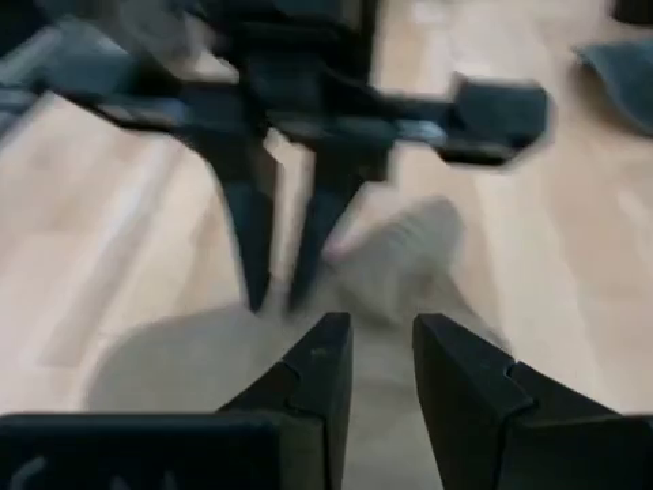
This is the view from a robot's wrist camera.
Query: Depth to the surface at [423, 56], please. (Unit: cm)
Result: Around 46.4 centimeters.
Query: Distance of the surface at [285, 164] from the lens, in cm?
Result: I'd say 38.2 centimeters.
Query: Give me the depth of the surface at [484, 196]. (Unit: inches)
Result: Somewhere near 12.4 inches.
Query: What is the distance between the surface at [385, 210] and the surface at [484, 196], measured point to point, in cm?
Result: That's roughly 7.3 centimeters.
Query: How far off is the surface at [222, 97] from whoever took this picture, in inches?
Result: About 6.5 inches.
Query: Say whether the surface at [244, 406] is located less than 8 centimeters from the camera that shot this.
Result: yes
